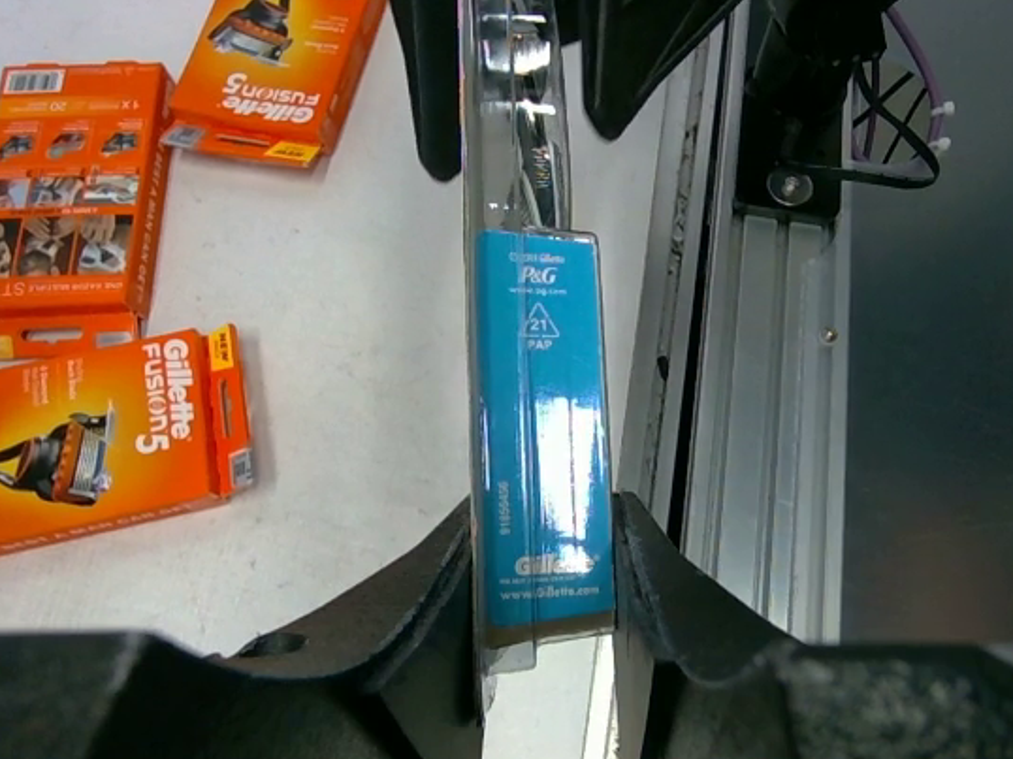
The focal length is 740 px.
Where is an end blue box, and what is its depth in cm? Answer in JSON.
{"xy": [541, 462], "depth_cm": 12.0}
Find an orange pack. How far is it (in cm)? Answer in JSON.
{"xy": [127, 434], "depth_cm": 39.4}
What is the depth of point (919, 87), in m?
0.518
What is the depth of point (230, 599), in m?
0.392
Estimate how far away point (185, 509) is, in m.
0.396
